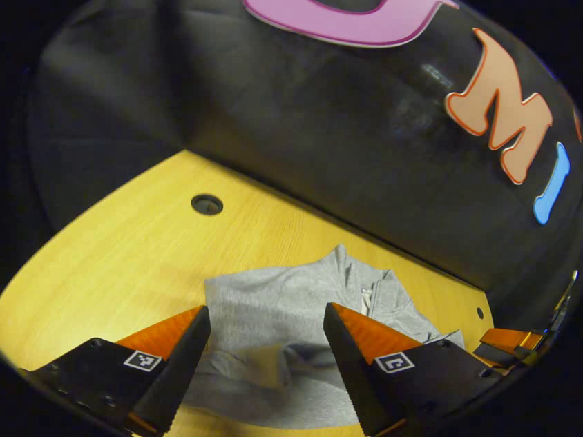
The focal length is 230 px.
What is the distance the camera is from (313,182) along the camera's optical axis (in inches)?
14.51

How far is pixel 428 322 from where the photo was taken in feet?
0.999

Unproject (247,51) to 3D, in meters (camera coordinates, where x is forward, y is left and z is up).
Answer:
(0.204, 0.050, 0.246)

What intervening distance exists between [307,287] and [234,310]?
0.343 ft

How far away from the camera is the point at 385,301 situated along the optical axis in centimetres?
31.1

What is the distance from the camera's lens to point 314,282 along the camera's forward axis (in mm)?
289

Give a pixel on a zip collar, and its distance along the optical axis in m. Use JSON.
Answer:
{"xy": [369, 293], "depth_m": 0.321}

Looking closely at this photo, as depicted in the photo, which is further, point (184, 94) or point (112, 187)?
point (112, 187)

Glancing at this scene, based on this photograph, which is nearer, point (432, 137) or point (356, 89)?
point (356, 89)

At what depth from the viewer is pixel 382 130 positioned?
27.9 cm

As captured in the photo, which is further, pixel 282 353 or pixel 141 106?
pixel 141 106

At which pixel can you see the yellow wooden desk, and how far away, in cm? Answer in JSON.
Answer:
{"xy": [133, 260], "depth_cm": 21.6}

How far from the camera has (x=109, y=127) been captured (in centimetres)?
26.2

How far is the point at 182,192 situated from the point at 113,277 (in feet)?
0.647

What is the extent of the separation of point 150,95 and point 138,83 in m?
0.035

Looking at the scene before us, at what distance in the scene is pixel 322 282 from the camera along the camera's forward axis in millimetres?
293

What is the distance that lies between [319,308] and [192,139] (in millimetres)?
375

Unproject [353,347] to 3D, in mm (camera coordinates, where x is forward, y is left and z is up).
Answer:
(89, -32, -72)

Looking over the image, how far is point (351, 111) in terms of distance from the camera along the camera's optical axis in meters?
0.264
